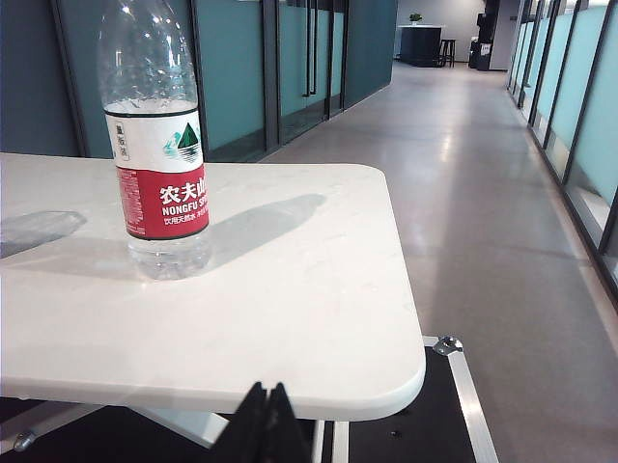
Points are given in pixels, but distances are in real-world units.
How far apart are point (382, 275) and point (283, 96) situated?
3.785m

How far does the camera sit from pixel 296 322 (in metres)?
0.294

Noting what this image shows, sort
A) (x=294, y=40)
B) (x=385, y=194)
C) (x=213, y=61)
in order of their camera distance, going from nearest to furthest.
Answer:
(x=385, y=194), (x=213, y=61), (x=294, y=40)

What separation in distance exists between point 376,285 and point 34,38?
1.856 meters

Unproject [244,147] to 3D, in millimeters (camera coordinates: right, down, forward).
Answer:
(-536, -639, 3375)

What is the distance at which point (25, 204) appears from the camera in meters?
0.483

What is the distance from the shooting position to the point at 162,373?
24.9 centimetres

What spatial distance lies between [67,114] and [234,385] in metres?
1.943

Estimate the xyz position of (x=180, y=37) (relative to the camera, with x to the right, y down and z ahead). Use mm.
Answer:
(-89, -128, 293)

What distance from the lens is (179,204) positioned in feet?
1.038

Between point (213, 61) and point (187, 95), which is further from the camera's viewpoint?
point (213, 61)

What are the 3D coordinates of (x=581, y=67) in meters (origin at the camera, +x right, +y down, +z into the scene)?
(1.831, -1.119, 3.017)

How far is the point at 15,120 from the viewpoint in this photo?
63.64 inches

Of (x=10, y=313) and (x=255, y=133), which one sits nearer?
(x=10, y=313)

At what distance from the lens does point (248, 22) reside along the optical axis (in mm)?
3167

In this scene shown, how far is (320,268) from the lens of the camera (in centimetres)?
36.2

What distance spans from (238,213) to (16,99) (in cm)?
158.9

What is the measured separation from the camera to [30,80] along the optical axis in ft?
5.403

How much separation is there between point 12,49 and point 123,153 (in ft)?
5.516

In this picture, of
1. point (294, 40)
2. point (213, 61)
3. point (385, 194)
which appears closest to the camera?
point (385, 194)

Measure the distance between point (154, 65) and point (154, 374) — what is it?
19.0cm

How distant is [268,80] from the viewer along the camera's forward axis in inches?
140.87

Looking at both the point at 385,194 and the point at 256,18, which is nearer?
the point at 385,194
